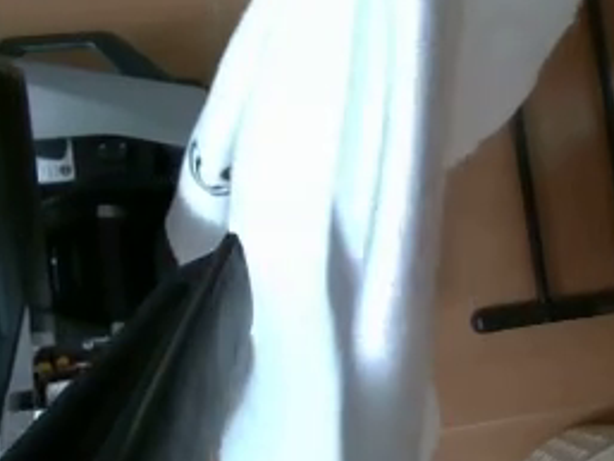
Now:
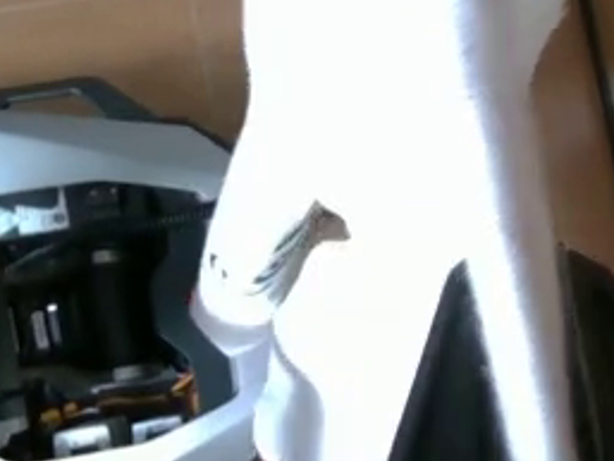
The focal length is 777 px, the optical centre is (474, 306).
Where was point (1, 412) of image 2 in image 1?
[39, 322]
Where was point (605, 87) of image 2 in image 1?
[608, 85]
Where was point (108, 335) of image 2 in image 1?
[107, 289]
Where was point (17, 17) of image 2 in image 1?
out of view
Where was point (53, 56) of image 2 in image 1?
[64, 12]
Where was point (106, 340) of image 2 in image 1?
[104, 294]
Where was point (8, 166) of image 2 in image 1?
hidden
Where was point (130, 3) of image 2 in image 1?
out of view
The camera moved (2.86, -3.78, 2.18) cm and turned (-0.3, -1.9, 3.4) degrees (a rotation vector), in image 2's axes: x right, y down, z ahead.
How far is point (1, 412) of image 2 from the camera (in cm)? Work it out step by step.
In image 1: (39, 322)
Lens distortion: too large to triangulate
Estimated depth ≈ 43.2 cm
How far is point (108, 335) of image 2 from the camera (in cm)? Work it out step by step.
In image 1: (107, 289)
Lens distortion: small
With the camera's turn undone = (107, 289) rotated by (0.3, 1.9, -3.4) degrees = (138, 306)
Parallax in x = 138 − 108 = 30 px
Pixels from centre = 138 − 474 = -336 px
Depth = (focal length × move right − pixels from centre × move ahead) / parallax = (777 × 2.86 − (-336) × 2.18) / 30 = (2222.22 − (-732.48)) / 30 = 2954.7 / 30 = 98.5 cm
